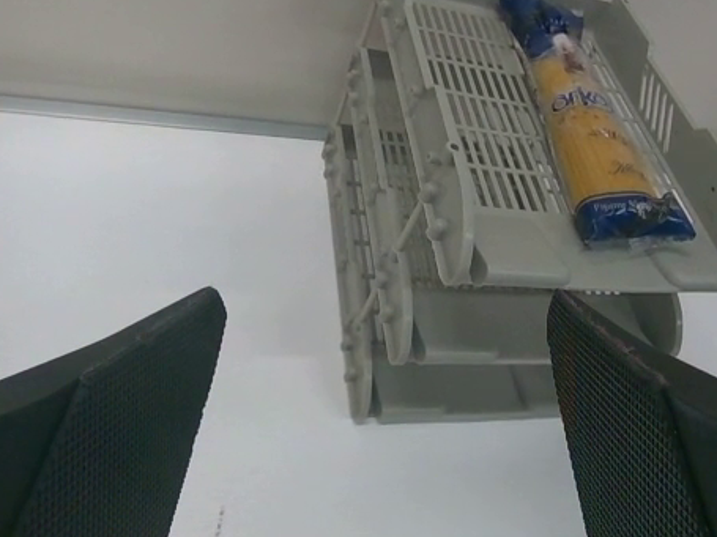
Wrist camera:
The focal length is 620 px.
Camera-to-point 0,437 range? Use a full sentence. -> Point 0,437 has a depth from the camera of 7 cm.
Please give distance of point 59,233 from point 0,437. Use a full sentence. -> Measured point to point, point 59,233 and point 0,437 are 53 cm apart.
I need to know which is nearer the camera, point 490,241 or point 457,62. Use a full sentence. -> Of point 490,241 and point 457,62, the one in front from the camera's view is point 490,241.
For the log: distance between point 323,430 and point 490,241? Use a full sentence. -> Measured in 3D, the distance from point 323,430 to point 490,241 is 23 cm.
